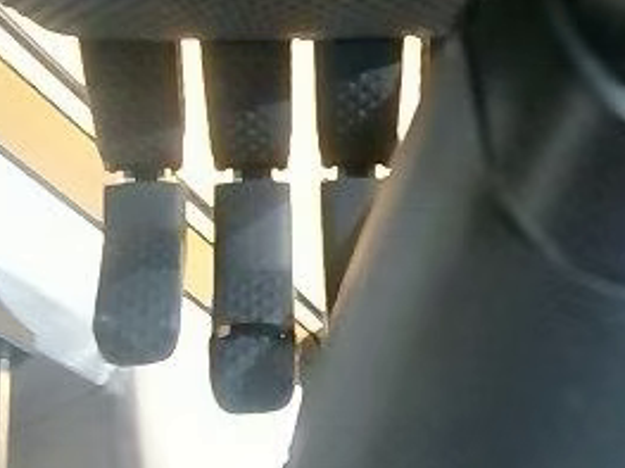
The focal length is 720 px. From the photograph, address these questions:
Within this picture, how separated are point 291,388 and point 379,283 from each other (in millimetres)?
81

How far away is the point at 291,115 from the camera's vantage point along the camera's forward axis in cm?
13.6

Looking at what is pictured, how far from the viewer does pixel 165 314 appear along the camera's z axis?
5.41 inches

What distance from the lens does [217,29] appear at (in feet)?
0.286

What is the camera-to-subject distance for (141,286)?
0.137 meters

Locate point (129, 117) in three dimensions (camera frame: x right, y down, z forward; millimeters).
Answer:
(-33, -21, 131)

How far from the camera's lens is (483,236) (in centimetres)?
5.4

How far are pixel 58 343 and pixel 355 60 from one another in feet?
1.168

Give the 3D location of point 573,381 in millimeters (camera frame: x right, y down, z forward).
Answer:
(20, 11, 54)

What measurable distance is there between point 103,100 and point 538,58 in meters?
0.096

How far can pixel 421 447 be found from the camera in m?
0.062

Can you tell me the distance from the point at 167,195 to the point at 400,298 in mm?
87

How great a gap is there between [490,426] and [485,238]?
0.052 feet

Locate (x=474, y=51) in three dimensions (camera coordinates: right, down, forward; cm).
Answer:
(1.2, -1.4, 5.4)

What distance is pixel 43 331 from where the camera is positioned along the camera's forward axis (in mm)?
419

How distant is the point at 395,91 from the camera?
124mm

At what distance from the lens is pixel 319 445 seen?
72 mm
